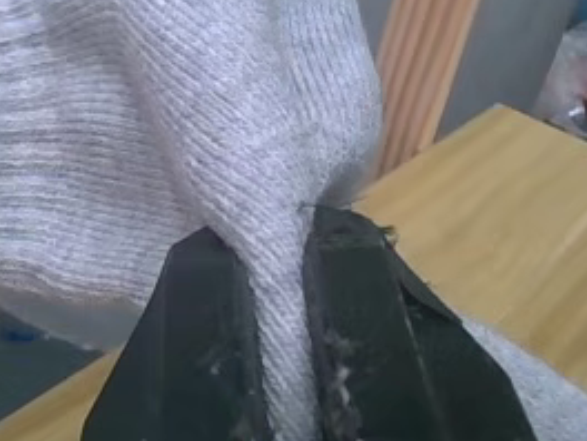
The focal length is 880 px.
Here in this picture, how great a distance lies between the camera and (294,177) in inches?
3.56

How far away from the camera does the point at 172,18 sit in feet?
0.31

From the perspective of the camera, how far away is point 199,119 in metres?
0.09

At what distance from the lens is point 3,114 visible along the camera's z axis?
0.12 meters

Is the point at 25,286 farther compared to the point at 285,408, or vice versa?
the point at 25,286

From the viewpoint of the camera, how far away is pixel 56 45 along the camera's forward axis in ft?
0.36

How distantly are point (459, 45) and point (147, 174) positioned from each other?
1.213 feet

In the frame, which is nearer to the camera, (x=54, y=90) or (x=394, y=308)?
(x=394, y=308)

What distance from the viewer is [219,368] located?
7.1 cm

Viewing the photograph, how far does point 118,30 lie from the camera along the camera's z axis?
101 millimetres

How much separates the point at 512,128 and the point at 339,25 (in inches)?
19.04

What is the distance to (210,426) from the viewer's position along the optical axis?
66 mm

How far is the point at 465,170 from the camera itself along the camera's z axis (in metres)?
0.52

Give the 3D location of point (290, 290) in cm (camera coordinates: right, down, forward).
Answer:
(0.0, 0.6, 8.2)

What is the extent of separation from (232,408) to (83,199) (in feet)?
0.18

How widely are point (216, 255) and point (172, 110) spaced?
0.02 metres

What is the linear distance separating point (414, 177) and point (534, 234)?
0.229 ft

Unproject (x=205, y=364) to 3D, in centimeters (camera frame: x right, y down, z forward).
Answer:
(-0.7, 1.2, 7.2)

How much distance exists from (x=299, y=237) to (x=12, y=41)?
53mm

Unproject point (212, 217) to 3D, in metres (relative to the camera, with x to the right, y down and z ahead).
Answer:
(-0.008, 0.000, 0.089)
